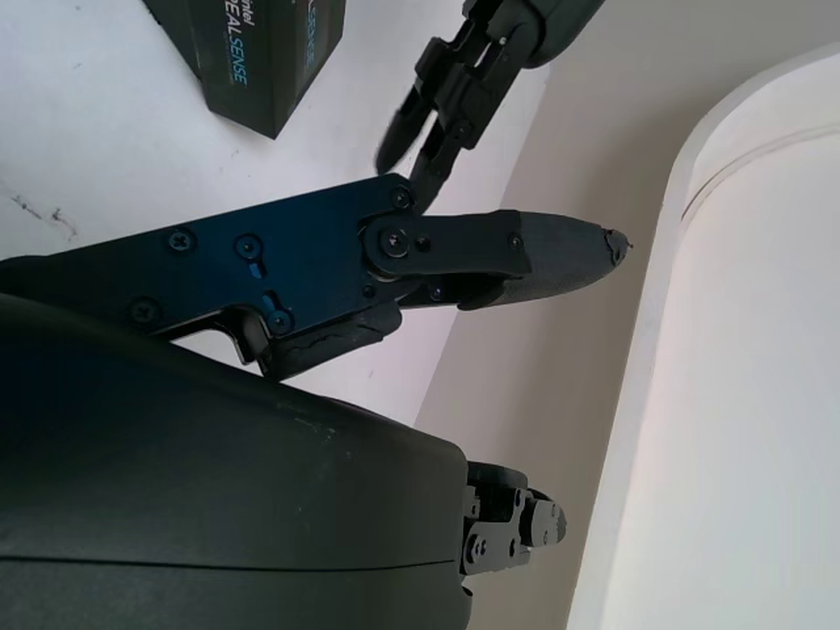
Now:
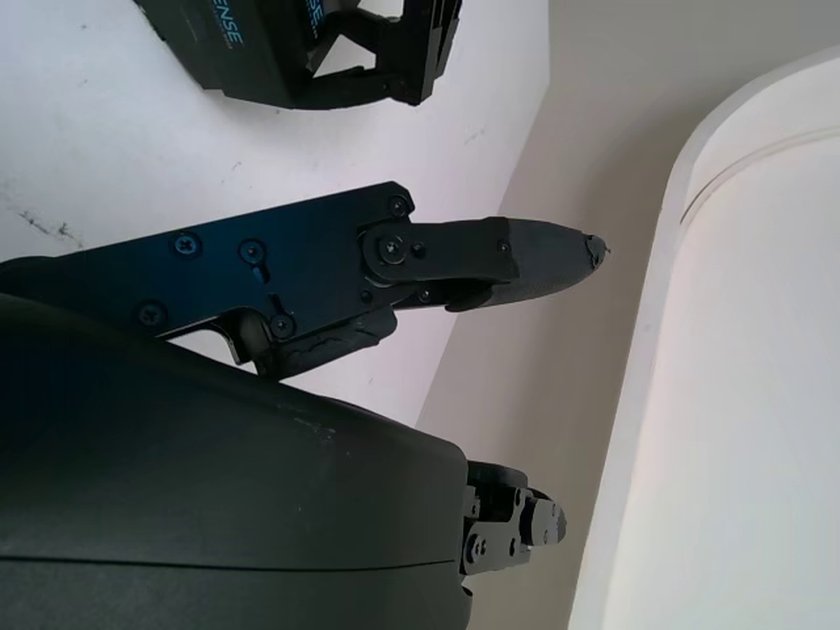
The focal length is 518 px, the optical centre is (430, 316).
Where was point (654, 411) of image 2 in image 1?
[654, 409]
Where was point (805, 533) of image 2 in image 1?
[806, 532]
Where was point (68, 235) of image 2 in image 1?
[62, 221]
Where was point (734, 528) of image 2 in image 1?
[734, 527]
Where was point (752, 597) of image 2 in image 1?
[753, 597]
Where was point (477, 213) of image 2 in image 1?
[482, 207]
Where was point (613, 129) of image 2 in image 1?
[614, 127]
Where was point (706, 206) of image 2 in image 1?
[707, 205]
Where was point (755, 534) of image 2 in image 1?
[755, 534]
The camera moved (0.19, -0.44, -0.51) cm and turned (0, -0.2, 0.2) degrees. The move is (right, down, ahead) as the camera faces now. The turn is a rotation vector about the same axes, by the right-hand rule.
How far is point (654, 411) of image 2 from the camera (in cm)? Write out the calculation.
Same point in image 1: (654, 409)
Lens distortion: small
With the camera's turn undone = (654, 409) rotated by (0, 0.2, -0.2) degrees = (656, 408)
Disparity in y = 408 - 411 = -3 px, too small to triangulate
Estimated depth ~ 74.0 cm
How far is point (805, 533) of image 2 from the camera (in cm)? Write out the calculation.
Same point in image 1: (806, 532)
Lens distortion: small
With the camera's turn undone = (806, 532) rotated by (0, 0.2, -0.2) degrees = (810, 531)
Disparity in x = 810 - 805 = 5 px, too small to triangulate
Estimated depth ~ 62.4 cm
